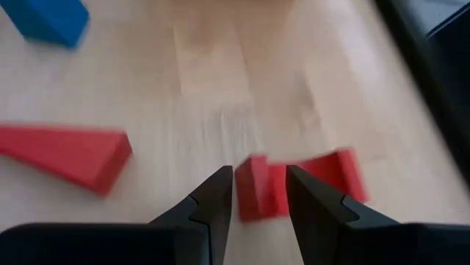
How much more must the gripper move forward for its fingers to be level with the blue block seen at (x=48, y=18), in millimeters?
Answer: It's 38 millimeters.
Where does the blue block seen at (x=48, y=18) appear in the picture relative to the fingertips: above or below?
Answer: In the picture, the blue block seen at (x=48, y=18) is above the fingertips.
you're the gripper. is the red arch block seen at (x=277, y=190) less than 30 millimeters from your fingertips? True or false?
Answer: True
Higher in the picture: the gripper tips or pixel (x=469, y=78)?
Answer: In the picture, pixel (x=469, y=78) appears higher than the gripper tips.
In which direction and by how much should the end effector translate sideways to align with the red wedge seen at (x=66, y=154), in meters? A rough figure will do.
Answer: Close to 0.08 meters left.
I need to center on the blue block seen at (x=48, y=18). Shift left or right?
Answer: Left, I think.
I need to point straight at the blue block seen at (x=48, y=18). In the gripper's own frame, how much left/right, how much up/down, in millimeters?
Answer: Go 108 millimeters left and 69 millimeters up.
